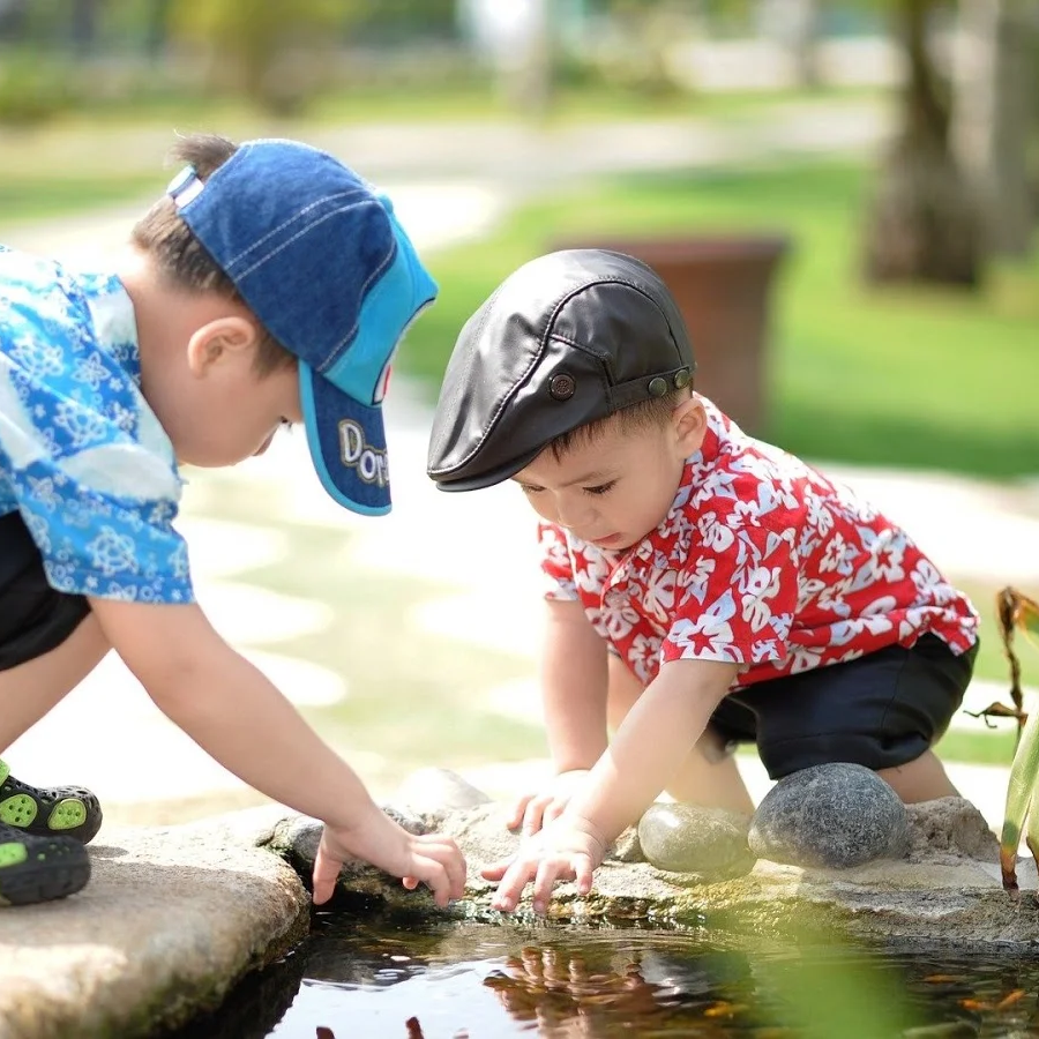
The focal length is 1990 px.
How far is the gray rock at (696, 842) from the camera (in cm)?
258.8
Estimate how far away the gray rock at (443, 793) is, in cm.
290.6
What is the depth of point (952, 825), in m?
2.654
